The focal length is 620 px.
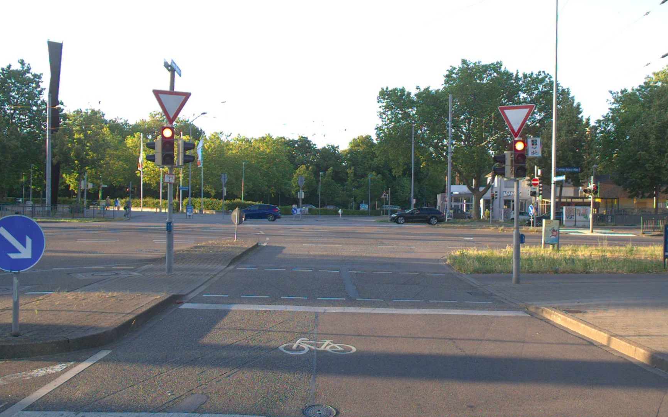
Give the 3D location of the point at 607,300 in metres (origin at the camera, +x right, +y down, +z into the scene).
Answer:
(4.73, 1.52, 10.65)

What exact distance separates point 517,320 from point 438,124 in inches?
2250

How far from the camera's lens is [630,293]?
1175 cm

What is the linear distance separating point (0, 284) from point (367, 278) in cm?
772

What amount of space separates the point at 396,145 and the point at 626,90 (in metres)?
28.9

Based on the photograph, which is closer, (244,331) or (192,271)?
(244,331)

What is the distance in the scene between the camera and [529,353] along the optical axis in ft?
22.8

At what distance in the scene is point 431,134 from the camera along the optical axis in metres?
63.6

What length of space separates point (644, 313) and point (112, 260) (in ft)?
45.4

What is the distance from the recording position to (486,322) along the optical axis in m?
9.23

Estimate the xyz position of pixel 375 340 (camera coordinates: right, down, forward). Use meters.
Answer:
(0.51, 1.55, 7.67)

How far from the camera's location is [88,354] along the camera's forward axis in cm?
671

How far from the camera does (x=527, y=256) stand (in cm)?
2041

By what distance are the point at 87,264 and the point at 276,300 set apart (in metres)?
8.00

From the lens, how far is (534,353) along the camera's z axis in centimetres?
703

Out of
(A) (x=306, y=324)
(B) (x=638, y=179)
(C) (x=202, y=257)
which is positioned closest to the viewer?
(A) (x=306, y=324)

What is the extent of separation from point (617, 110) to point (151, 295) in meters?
72.2

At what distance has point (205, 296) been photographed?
36.8 feet

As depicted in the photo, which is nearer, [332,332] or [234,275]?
[332,332]

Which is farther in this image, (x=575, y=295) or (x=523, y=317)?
(x=575, y=295)

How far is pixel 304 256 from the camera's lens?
19.8 m

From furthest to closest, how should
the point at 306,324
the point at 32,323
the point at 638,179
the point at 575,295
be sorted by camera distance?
the point at 638,179 → the point at 575,295 → the point at 306,324 → the point at 32,323

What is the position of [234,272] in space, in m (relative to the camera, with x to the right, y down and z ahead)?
(-2.34, 1.43, 14.82)
